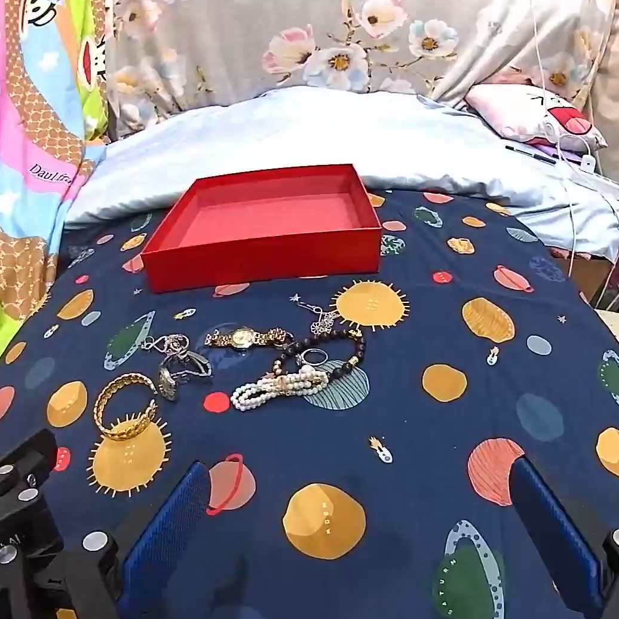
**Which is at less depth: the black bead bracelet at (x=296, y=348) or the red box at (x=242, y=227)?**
The black bead bracelet.

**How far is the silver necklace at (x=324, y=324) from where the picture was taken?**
12.3 inches.

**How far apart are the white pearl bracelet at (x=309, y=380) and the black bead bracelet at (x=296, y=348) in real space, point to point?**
1.6 inches.

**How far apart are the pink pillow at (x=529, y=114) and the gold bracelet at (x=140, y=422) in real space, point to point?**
45.6 inches.

